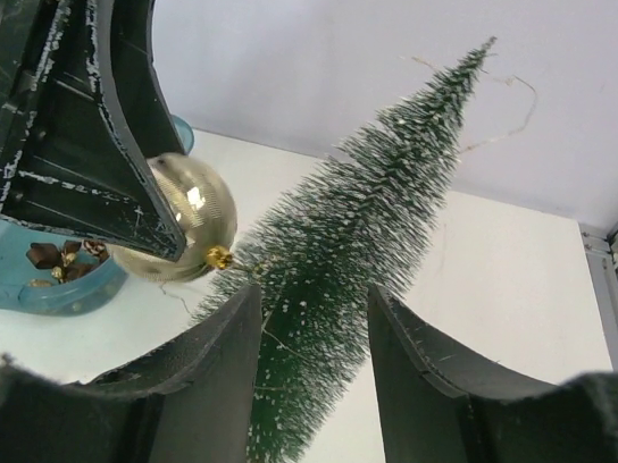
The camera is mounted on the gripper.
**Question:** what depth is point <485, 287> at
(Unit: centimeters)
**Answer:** About 60.8 cm.

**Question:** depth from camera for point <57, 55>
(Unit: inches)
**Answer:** Estimated at 6.5 in.

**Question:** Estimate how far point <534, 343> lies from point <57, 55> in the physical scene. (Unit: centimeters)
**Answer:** approx 57.8 cm

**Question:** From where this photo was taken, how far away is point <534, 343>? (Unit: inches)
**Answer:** It's roughly 21.6 in from the lens.

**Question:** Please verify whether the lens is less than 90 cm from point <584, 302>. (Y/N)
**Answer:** Y

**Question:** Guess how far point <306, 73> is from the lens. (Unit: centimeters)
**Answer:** It's 70.9 cm away.

